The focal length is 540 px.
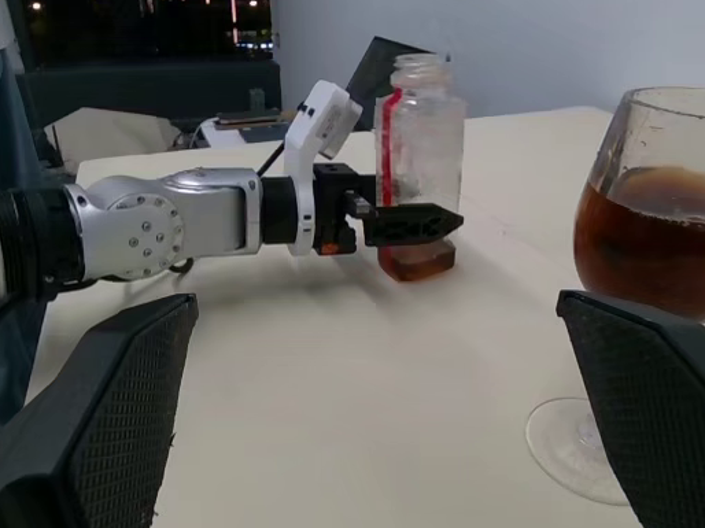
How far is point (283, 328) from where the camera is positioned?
36.0 centimetres

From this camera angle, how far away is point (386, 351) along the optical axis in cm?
34.5

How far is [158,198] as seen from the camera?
0.312m

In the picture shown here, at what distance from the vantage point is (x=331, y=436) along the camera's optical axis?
0.285 m

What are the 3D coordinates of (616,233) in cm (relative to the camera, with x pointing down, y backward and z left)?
(-1.1, -19.7, -9.3)

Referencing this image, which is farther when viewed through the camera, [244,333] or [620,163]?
[244,333]

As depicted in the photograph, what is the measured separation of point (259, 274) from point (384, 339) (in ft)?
0.377

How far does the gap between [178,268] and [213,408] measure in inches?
5.57

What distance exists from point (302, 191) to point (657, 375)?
301 mm

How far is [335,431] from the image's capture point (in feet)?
0.944

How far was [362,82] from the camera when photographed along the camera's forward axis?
1.049 m

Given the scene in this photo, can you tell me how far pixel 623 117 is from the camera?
19.4cm

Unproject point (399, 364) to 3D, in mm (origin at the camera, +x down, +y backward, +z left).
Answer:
(62, -335, -28)

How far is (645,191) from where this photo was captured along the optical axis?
187mm

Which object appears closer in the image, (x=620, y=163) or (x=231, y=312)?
(x=620, y=163)

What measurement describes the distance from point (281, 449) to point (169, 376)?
0.205 meters

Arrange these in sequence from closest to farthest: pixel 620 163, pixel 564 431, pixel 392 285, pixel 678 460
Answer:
pixel 678 460, pixel 620 163, pixel 564 431, pixel 392 285

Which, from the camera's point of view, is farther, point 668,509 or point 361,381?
point 361,381

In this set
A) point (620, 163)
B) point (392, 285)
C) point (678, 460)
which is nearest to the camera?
point (678, 460)

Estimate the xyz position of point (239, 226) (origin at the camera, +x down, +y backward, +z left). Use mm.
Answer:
(-24, -354, 76)

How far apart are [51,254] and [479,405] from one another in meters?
0.250

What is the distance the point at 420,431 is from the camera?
28.9 cm

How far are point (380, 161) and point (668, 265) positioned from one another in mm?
229
